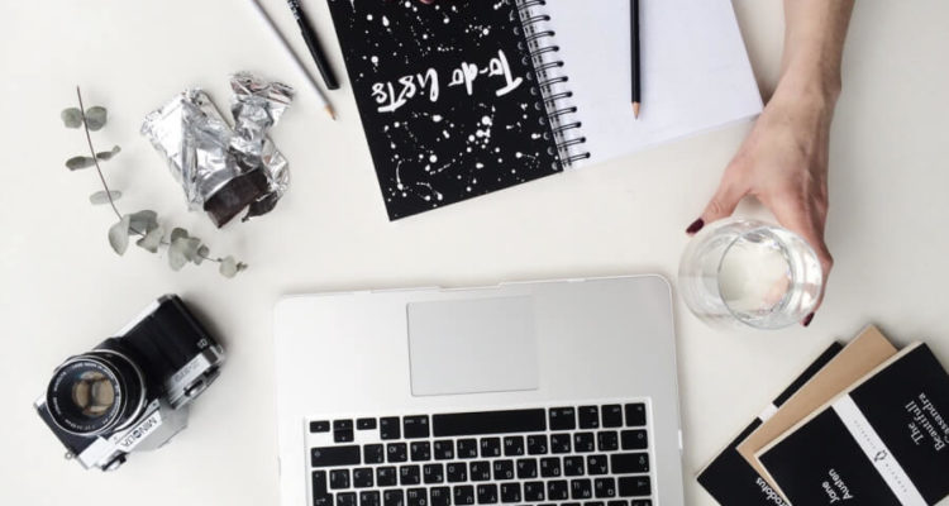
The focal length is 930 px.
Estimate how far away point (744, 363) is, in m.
0.72
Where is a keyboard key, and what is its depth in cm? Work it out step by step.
Pixel: (489, 423)
Edges: (433, 425), (545, 420)
Apparent size = sqrt((545 - 433)^2 + (425 - 420)^2) = 112 px
Actual size: about 8.6 cm
Distance = focal length * actual size / apparent size = 930 * 8.6 / 112 = 71.4 cm
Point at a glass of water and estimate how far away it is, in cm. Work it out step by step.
Pixel: (749, 275)
Edges: (680, 267), (821, 282)
Apparent size = sqrt((821 - 680)^2 + (282 - 267)^2) = 142 px
Actual size: about 10.6 cm
Distance = focal length * actual size / apparent size = 930 * 10.6 / 142 = 69.4 cm
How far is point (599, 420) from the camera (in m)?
0.70
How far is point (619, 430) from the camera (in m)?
0.70
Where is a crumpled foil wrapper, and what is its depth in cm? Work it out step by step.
Pixel: (224, 148)
Edges: (191, 89), (262, 214)
Apparent size = sqrt((262 - 191)^2 + (214 - 89)^2) = 144 px
Actual size: about 11.2 cm
Distance = focal length * actual size / apparent size = 930 * 11.2 / 144 = 72.3 cm
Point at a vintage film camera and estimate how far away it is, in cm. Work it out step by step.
Pixel: (130, 386)
Edges: (62, 442), (204, 330)
Apparent size = sqrt((204 - 62)^2 + (442 - 330)^2) = 181 px
Actual size: about 13.5 cm
Distance = focal length * actual size / apparent size = 930 * 13.5 / 181 = 69.4 cm
